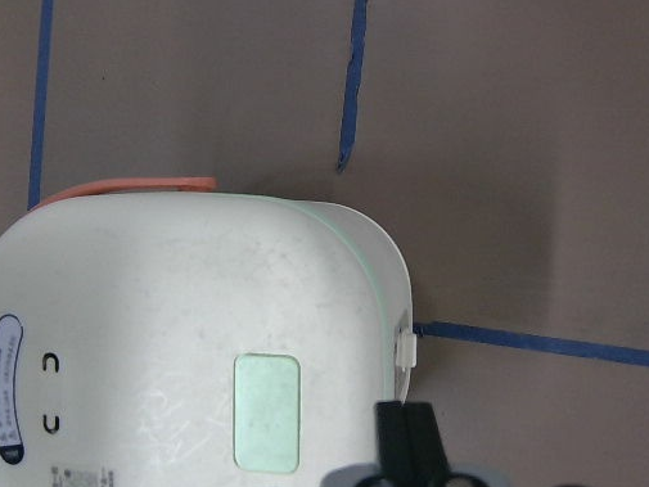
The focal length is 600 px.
Input: Kindly provide the distance between the spot at pixel (478, 291) and the spot at pixel (49, 3).
[a] 58 cm [b] 39 cm [c] 17 cm [d] 26 cm
Output: b
Input: what depth is the spot at pixel (406, 150) at
[a] 74 cm [b] 21 cm [c] 40 cm [d] 12 cm
Output: c
Input: distance from camera to the spot at pixel (161, 58)?
[a] 81 cm [b] 44 cm
Output: b
Input: Is the spot at pixel (279, 437) in excess of 10 cm from the lens?
[a] Yes [b] No
Output: a
